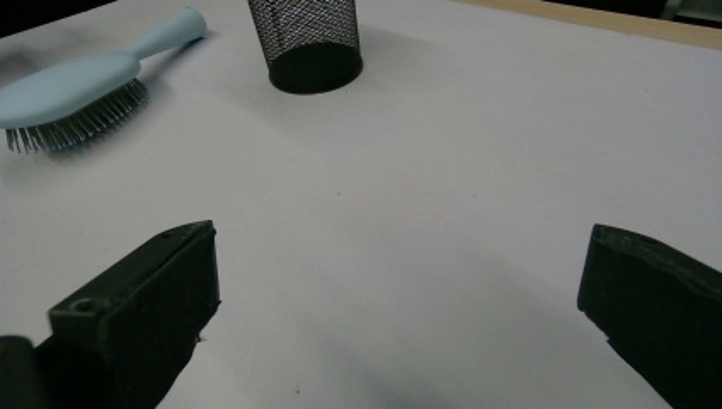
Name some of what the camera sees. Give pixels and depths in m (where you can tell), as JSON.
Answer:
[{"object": "mesh cup", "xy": [307, 43]}, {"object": "hairbrush", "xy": [77, 86], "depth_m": 0.267}]

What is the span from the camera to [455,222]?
0.20 m

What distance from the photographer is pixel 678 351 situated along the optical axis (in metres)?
0.06

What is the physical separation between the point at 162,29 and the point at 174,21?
0.02 m

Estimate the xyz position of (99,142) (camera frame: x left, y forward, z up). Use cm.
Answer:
(20.4, 28.8, 5.0)

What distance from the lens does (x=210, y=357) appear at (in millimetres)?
163

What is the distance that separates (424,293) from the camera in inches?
6.74

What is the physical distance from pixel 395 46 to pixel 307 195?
7.52 inches

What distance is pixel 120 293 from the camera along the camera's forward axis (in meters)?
0.06

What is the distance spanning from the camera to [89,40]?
43.5 centimetres

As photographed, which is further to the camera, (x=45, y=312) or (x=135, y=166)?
(x=135, y=166)

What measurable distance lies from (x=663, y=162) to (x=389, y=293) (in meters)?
0.17

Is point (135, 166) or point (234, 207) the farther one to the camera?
point (135, 166)

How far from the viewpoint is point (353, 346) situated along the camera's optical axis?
0.16m

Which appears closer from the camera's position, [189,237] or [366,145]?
[189,237]

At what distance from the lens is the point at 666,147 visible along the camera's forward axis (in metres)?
0.21

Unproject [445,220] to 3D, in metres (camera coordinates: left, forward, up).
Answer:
(-0.046, 0.198, -0.008)
